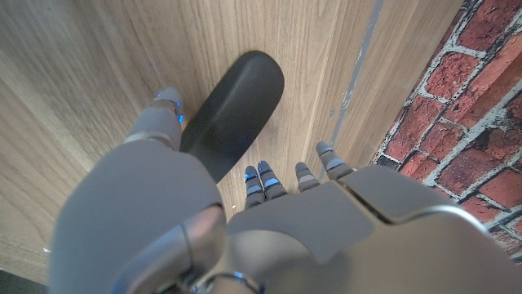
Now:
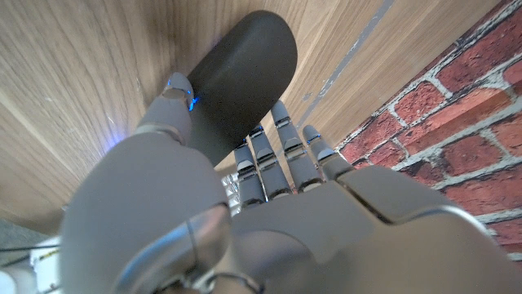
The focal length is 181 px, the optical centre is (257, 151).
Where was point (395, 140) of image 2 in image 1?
[442, 119]
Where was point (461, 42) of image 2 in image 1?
[468, 5]
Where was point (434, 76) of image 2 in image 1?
[455, 44]
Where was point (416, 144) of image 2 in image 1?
[470, 115]
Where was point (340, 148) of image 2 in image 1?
[383, 149]
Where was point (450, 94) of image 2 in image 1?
[483, 53]
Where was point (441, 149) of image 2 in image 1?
[504, 108]
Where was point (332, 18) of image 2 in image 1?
[332, 43]
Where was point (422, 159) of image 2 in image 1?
[486, 128]
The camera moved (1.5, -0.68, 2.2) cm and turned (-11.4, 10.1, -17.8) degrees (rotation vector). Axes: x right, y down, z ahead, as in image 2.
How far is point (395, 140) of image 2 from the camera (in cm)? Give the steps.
Match in image 1: (442, 119)
Lens distortion: small
With the camera's turn undone = (442, 119) rotated by (11.4, -10.1, 17.8) degrees = (395, 136)
Parallax in y = 136 − 140 = -4 px, too small to triangulate
Depth ≈ 47.2 cm
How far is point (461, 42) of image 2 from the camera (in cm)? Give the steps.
Match in image 1: (468, 5)
Lens distortion: small, but non-square pixels can throw off triangulation
Depth ≈ 34.1 cm
